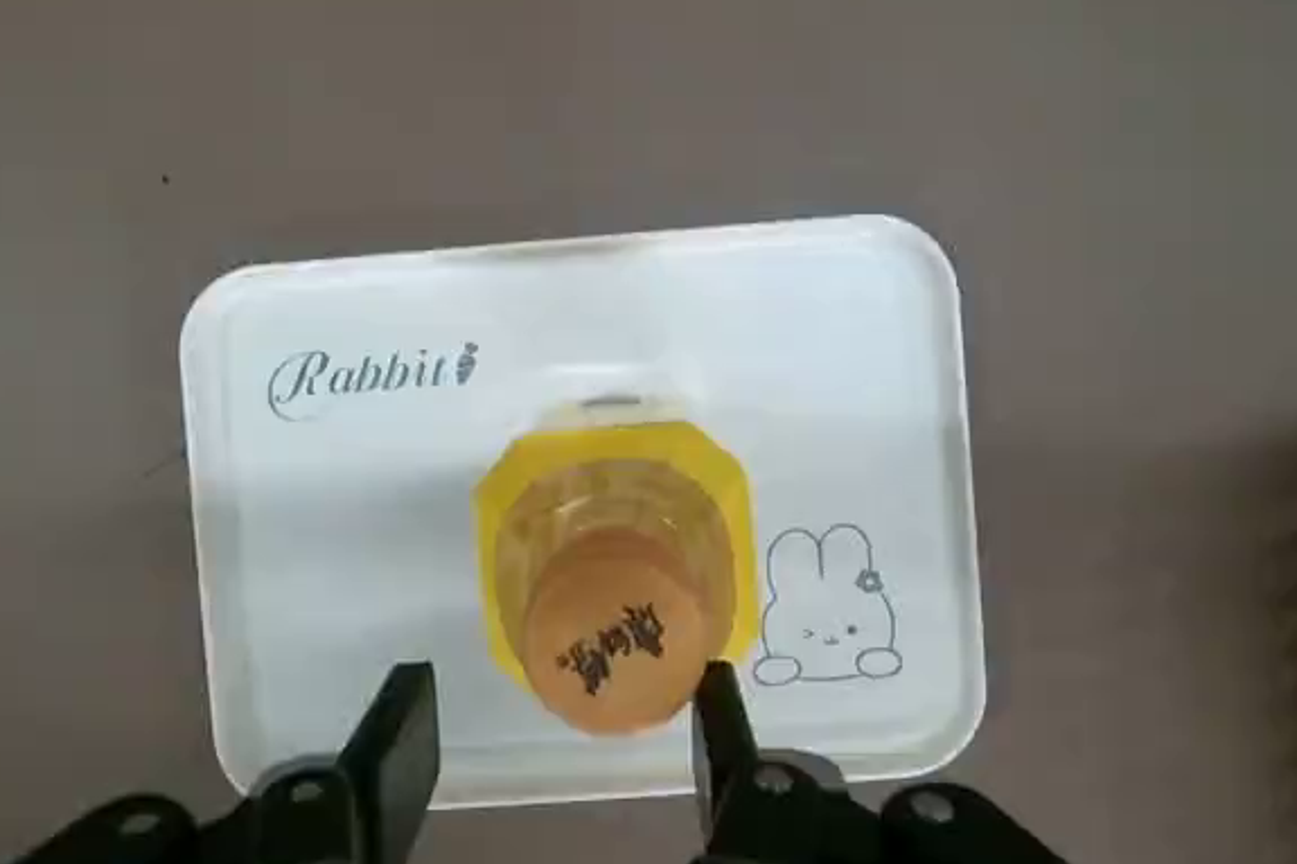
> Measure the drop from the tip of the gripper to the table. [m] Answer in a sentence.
I'd estimate 0.19 m.
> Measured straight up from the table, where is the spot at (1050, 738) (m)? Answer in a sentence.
Its height is 0.00 m.
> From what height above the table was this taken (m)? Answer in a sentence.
It's 0.35 m up.
